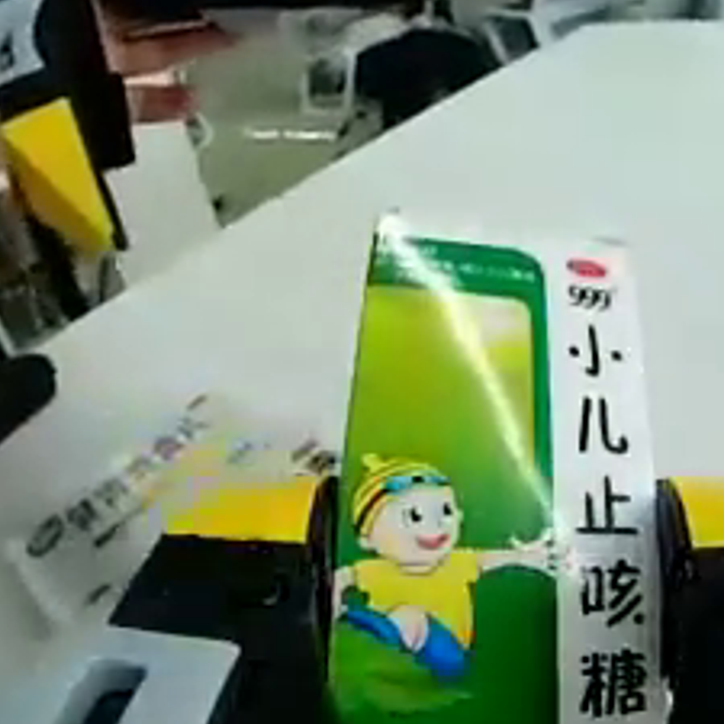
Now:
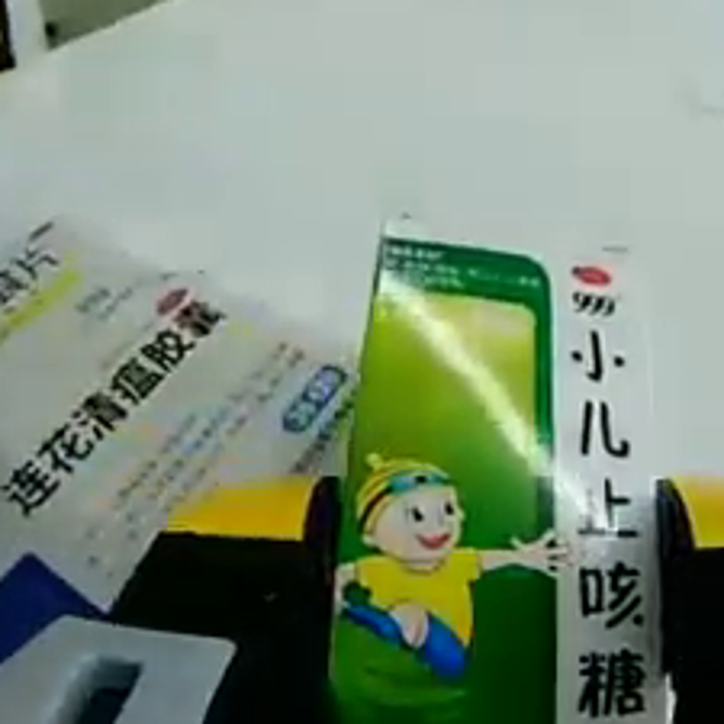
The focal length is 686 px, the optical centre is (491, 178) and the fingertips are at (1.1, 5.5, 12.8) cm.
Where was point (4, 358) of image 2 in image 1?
[169, 502]
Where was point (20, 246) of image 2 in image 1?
[180, 415]
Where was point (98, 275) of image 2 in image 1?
[244, 434]
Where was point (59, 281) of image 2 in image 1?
[213, 441]
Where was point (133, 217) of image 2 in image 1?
[278, 382]
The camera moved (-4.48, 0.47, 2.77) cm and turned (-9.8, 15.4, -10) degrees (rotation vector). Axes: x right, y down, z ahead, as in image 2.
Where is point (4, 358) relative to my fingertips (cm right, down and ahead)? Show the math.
Same point in image 1: (169, 502)
Lens distortion: too large to triangulate
Depth by eye ≈ 14.5 cm
Right of the camera ≈ -13.1 cm
Down from the camera ≈ 4.8 cm
Offset = (right, down, depth) - fingertips = (-13.1, 4.8, 14.5) - (1.1, 5.5, 12.8) = (-14.2, -0.7, 1.7) cm
If I closed now, would that point be between the fingertips? no
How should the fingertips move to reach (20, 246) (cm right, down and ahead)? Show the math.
Same point in image 1: (180, 415)
Lens distortion: too large to triangulate
Depth by eye ≈ 18.2 cm
Right of the camera ≈ -15.2 cm
Down from the camera ≈ 2.2 cm
Offset = (right, down, depth) - fingertips = (-15.2, 2.2, 18.2) - (1.1, 5.5, 12.8) = (-16.3, -3.3, 5.4) cm
If I closed now, would that point be between the fingertips? no
